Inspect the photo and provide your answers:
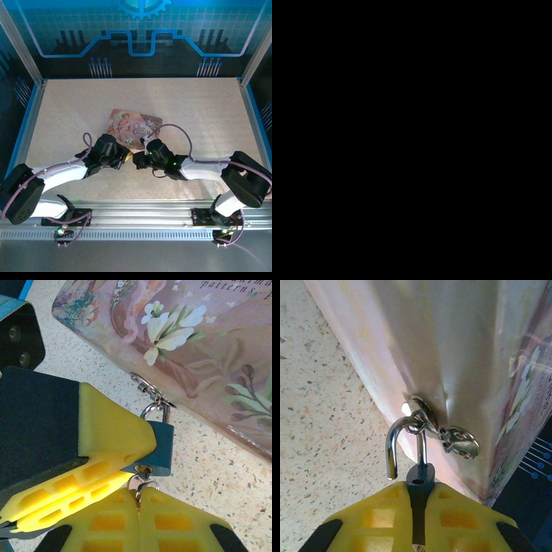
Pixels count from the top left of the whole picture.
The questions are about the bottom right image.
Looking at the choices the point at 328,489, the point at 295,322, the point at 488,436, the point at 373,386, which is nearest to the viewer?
the point at 488,436

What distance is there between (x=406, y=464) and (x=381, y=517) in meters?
0.149

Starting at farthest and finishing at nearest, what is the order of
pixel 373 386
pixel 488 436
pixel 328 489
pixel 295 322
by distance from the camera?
1. pixel 328 489
2. pixel 373 386
3. pixel 295 322
4. pixel 488 436

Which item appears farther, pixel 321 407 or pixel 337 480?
pixel 337 480

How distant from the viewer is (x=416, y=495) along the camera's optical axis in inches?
3.15

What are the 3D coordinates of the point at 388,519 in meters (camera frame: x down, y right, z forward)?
(0.033, -0.009, 0.069)

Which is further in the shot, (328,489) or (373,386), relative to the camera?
(328,489)

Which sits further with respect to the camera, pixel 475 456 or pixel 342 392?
pixel 342 392

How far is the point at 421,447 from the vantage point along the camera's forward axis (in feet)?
0.297

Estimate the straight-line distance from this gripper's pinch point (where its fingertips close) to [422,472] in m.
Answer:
0.012

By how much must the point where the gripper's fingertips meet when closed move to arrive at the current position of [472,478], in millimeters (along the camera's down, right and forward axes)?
(-3, 26, 15)

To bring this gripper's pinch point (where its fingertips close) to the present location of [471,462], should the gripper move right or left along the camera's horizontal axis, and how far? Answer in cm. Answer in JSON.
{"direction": "right", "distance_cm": 2.2}

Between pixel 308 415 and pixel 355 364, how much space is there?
0.037 metres

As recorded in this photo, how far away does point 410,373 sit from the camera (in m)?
0.071

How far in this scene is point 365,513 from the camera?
6.8 centimetres

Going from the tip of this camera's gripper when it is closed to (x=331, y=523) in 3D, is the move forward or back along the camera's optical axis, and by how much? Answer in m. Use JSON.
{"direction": "back", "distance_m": 0.032}

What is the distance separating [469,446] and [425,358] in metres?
0.038

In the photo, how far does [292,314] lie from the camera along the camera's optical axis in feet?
0.294

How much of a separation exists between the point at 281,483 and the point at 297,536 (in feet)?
0.177

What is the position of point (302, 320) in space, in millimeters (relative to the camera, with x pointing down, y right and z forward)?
(-41, -49, 93)

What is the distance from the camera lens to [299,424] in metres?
0.114

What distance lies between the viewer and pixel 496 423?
6.7 centimetres

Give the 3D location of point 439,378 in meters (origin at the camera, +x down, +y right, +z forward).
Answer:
(-0.010, 0.007, 0.062)

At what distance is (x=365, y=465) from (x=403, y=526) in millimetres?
118

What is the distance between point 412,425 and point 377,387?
0.034m

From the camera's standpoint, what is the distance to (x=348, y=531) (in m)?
0.058

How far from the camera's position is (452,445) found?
8.6 centimetres
